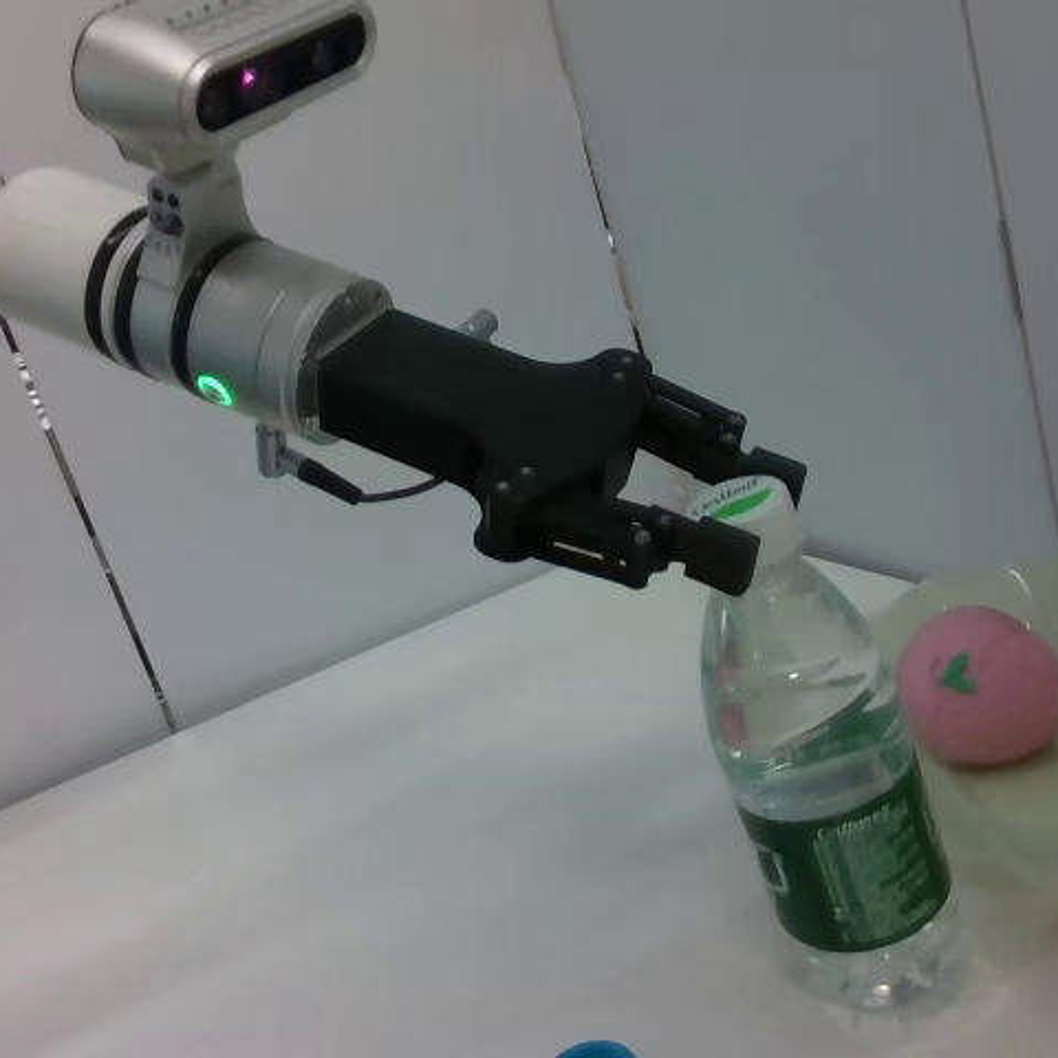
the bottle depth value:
0.402 meters.
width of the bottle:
0.058 meters.
